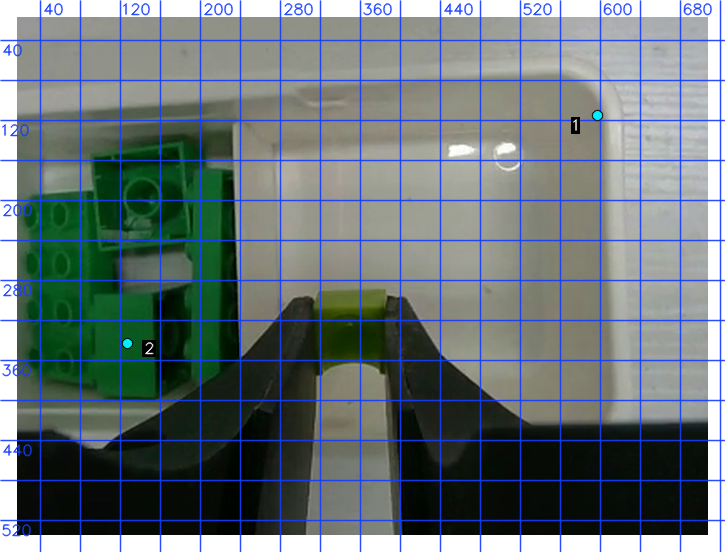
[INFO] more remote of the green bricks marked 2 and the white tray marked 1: The green bricks
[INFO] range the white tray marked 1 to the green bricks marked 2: 148 millimeters
